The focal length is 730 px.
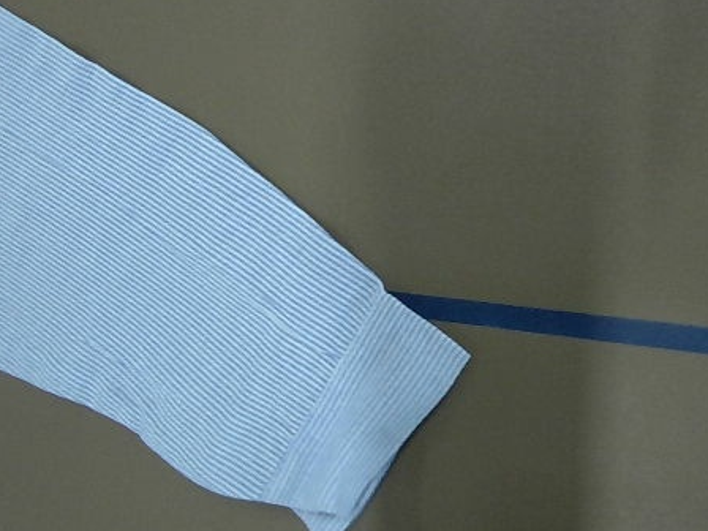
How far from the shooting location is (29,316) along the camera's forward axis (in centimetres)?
36.4

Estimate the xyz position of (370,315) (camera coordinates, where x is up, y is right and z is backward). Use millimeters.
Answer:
(-21, 7, -309)

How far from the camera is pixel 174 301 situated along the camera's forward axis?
0.338m

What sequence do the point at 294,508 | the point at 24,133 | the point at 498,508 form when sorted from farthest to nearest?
the point at 24,133
the point at 294,508
the point at 498,508

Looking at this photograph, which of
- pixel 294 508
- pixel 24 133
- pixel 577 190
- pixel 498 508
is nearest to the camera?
pixel 577 190

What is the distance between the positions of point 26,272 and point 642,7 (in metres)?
0.301

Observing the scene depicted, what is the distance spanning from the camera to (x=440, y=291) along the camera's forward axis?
299mm

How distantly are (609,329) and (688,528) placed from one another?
8.1 centimetres

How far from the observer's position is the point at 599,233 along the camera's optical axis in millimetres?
277

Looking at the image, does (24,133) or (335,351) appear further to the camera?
(24,133)

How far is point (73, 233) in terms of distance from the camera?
35.1cm

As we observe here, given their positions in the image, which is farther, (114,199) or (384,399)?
(114,199)

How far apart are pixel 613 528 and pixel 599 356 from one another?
0.068 meters

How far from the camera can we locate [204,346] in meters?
0.338

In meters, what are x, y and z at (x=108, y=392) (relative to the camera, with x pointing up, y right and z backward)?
(-0.060, -0.117, -0.353)

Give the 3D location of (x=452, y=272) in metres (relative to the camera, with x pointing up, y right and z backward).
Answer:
(-0.003, 0.040, -0.296)

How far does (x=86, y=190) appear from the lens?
346 millimetres

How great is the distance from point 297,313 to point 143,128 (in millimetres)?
111

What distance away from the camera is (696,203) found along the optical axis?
26.5cm

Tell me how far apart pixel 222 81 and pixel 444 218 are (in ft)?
0.379

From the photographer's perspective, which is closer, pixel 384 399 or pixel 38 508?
pixel 384 399

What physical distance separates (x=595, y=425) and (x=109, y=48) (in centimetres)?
26.7

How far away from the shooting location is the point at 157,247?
337mm
